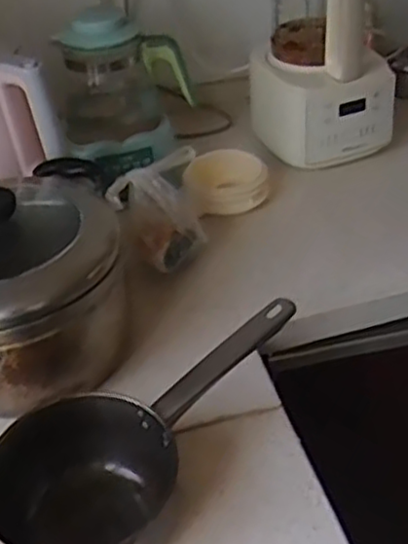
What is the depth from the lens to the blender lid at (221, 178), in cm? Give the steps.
Edges: (183, 181), (269, 181)
Physical size parallel to the image plane ≈ 12.5 cm
Size in the image = 269 - 183 = 86 px
Focal length ≈ 710 px
Distance = focal length × physical size / size in the image = 710 × 12.5 / 86 = 103.2 cm
